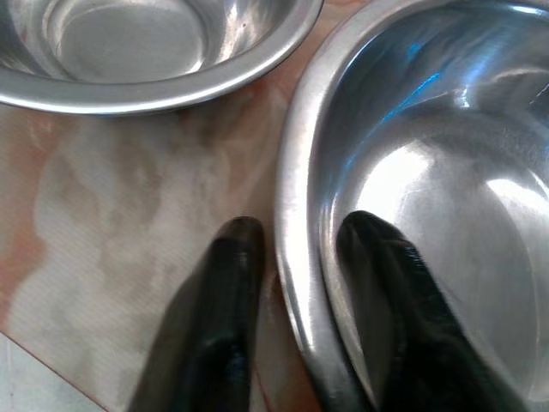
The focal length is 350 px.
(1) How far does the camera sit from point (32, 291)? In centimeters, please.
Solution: 9.3 cm.
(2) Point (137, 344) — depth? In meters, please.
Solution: 0.094 m.
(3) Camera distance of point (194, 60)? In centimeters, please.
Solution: 13.3 cm.
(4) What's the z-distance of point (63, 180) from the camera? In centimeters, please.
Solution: 10.5 cm.
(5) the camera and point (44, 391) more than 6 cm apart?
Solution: Yes.
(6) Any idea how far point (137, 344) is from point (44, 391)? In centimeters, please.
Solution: 2.4 cm.
